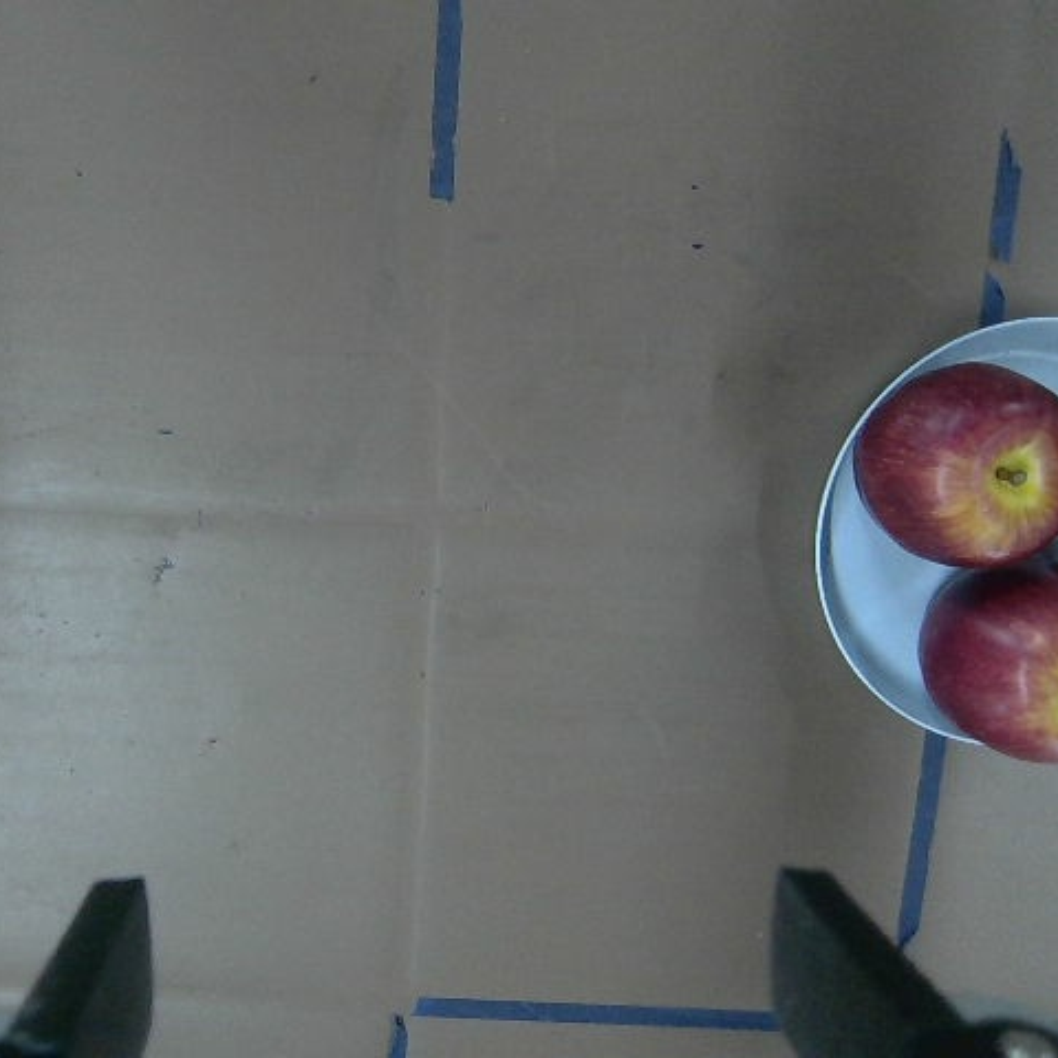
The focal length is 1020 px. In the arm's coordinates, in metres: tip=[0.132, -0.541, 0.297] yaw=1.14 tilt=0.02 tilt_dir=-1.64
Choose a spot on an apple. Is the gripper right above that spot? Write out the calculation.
Apple: pixel (970, 452)
Going straight down, the gripper lands at: (422, 592)
Offset right in the picture ≈ 0.201 m
Offset up in the picture ≈ 0.061 m
Picture right, in the arm's axes = (cos(yaw), sin(yaw)) = (cos(1.14), sin(1.14)) = (0.418, 0.909)
Picture up, in the arm's axes = (-sin(yaw), cos(yaw)) = (-0.909, 0.418)
Move = offset right * picture right + offset up * picture up = 0.201 * (0.418, 0.909) + 0.061 * (-0.909, 0.418) = (0.029, 0.208) m
Target = tip + move = (0.132, -0.541) + (0.029, 0.208) = (0.161, -0.333) m
Length of the move = sqrt(0.029^2 + 0.208^2) = 0.210 m
Lined up (within 0.02 m)? 0.210 >= 0.02, so no
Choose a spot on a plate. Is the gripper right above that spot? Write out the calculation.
Plate: pixel (876, 589)
Going straight down, the gripper lands at: (422, 592)
Offset right in the picture ≈ 0.200 m
Offset up in the picture ≈ -0.001 m
Picture right, in the arm's axes = (cos(yaw), sin(yaw)) = (cos(1.14), sin(1.14)) = (0.418, 0.909)
Picture up, in the arm's axes = (-sin(yaw), cos(yaw)) = (-0.909, 0.418)
Move = offset right * picture right + offset up * picture up = 0.200 * (0.418, 0.909) + (-0.001) * (-0.909, 0.418) = (0.085, 0.181) m
Target = tip + move = (0.132, -0.541) + (0.085, 0.181) = (0.217, -0.360) m
Length of the move = sqrt(0.085^2 + 0.181^2) = 0.200 m
Lined up (within 0.02 m)? 0.200 >= 0.02, so no
